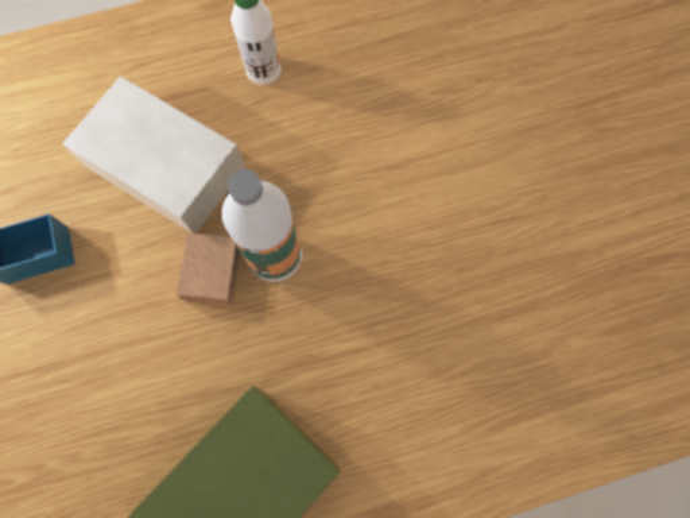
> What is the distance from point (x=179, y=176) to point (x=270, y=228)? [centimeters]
19 centimetres
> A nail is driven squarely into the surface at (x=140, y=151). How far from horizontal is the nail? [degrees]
90 deg
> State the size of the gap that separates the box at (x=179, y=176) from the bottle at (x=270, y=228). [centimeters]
7 centimetres
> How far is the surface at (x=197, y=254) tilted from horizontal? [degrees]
0 deg
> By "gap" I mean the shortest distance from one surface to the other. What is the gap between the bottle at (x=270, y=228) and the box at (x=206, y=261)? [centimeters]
1 centimetre
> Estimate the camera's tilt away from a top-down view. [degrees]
17 deg
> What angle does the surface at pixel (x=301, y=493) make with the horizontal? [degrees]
0 deg
